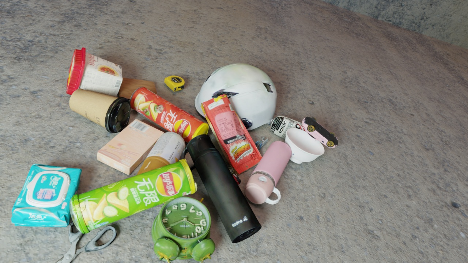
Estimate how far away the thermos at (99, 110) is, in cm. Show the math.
Opposite edges: (69, 104), (130, 116)
Actual size parallel to the image plane ≈ 15.4 cm
Apparent size = √((130 − 69)² + (116 − 104)²) = 62 px
Focal length ≈ 340 px
Depth = focal length × actual size / apparent size = 340 × 15.4 / 62 = 84.5 cm
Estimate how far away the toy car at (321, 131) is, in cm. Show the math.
Opposite edges: (303, 118), (336, 145)
Actual size parallel to the image plane ≈ 12.3 cm
Apparent size = √((336 − 303)² + (145 − 118)²) = 43 px
Depth = focal length × actual size / apparent size = 340 × 12.3 / 43 = 97.3 cm
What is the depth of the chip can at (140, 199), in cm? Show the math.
Opposite edges: (71, 217), (192, 173)
Actual size parallel to the image plane ≈ 23.9 cm
Apparent size = √((192 − 71)² + (217 − 173)²) = 129 px
Depth = focal length × actual size / apparent size = 340 × 23.9 / 129 = 63.0 cm
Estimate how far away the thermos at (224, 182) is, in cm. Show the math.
Opposite edges: (193, 138), (248, 237)
Actual size parallel to the image plane ≈ 24.8 cm
Apparent size = √((248 − 193)² + (237 − 138)²) = 113 px
Depth = focal length × actual size / apparent size = 340 × 24.8 / 113 = 74.6 cm
